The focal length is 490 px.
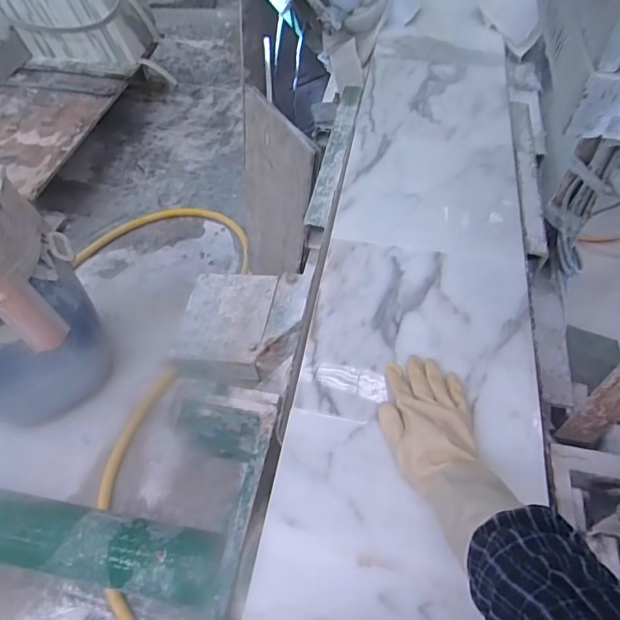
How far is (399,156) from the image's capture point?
0.90 meters

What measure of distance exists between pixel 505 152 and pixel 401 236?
0.965 feet

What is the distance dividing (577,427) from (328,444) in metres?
0.34

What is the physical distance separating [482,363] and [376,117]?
570mm

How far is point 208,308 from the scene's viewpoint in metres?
1.18

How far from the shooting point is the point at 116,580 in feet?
2.00

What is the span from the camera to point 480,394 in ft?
2.02

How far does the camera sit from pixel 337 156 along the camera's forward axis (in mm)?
917

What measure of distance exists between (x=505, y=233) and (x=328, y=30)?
0.77 meters

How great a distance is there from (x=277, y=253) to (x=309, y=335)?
0.73 meters

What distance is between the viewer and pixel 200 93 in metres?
2.29

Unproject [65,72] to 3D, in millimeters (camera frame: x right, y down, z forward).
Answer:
(-1025, -995, 2046)

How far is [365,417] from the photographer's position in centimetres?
59.9

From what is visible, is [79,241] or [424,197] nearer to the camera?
[424,197]

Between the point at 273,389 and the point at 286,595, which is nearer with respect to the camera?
the point at 286,595

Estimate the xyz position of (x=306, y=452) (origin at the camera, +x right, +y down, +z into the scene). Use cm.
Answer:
(-0.4, 16.7, 57.1)

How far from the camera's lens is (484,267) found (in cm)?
73.9

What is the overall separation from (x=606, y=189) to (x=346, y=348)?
0.48 m

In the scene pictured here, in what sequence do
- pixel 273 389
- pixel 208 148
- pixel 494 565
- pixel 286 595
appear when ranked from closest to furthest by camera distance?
pixel 494 565, pixel 286 595, pixel 273 389, pixel 208 148

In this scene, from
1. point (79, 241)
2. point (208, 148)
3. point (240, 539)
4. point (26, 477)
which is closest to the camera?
point (240, 539)

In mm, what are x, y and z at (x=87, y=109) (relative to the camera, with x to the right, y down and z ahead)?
(-860, -775, 1888)

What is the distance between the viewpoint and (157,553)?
2.012 feet

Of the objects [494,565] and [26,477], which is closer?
[494,565]
